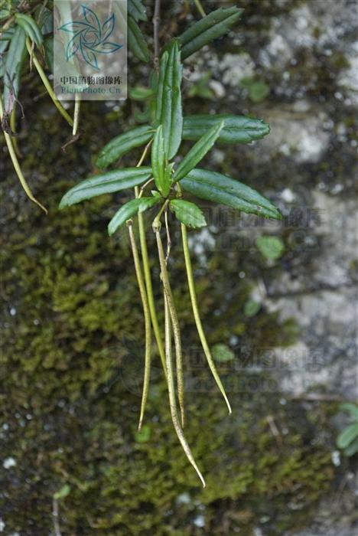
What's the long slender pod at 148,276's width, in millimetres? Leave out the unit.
3
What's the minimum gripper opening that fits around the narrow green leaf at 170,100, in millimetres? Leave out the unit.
9
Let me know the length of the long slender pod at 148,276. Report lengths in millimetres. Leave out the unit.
87
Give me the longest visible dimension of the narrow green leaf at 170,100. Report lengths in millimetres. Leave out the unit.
44
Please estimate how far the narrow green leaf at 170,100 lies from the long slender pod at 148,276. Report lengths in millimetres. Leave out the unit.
69
